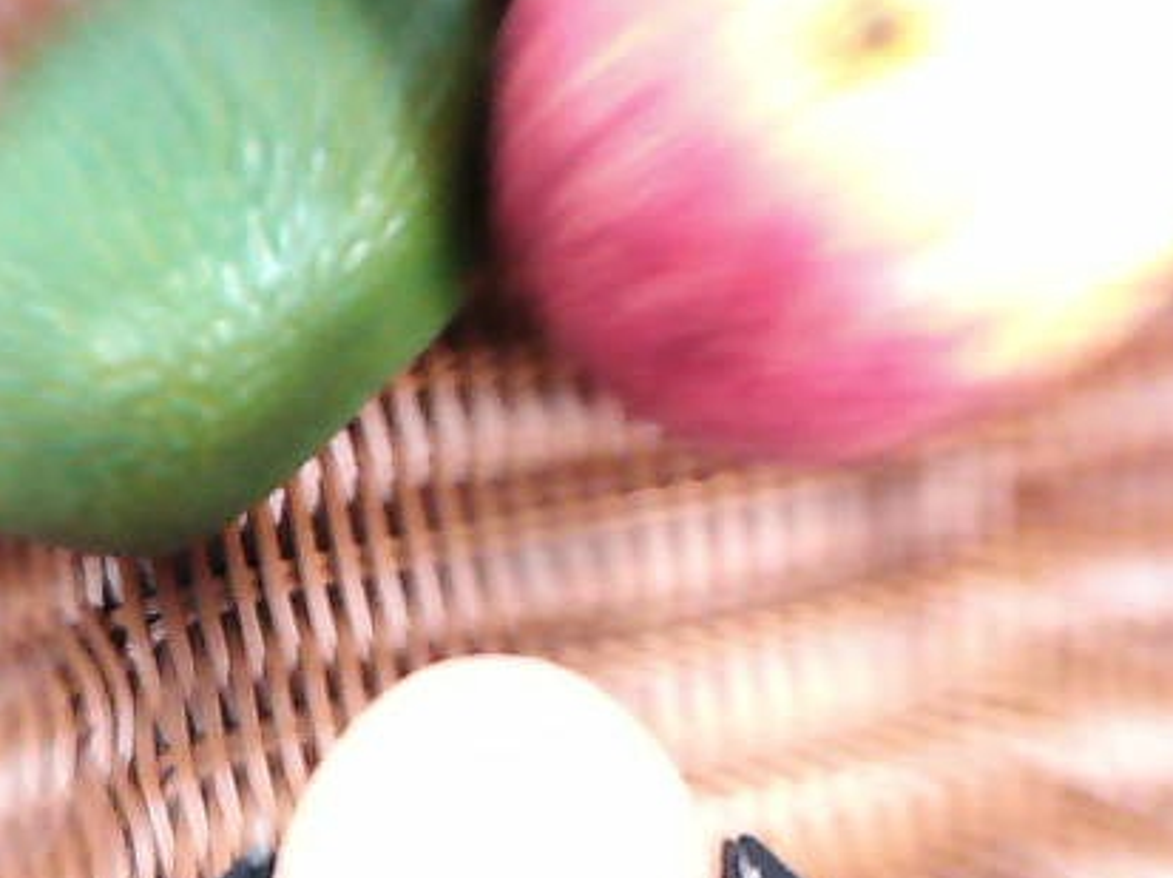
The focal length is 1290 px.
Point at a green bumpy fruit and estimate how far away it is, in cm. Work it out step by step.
Location: (186, 240)
Endpoints: (38, 55), (368, 397)
Span in the image = √((368 − 38)² + (397 − 55)²) = 475 px
True span ≈ 5.1 cm
Distance from the camera = focal length × true span ÷ span in the image = 1290 × 5.1 ÷ 475 = 13.9 cm
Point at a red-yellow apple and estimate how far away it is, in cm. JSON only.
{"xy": [850, 166], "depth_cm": 11.6}
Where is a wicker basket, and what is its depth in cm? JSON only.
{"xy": [1032, 677], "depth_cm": 18.5}
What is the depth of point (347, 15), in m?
0.137
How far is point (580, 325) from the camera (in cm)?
14.0
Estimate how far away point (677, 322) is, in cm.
12.8
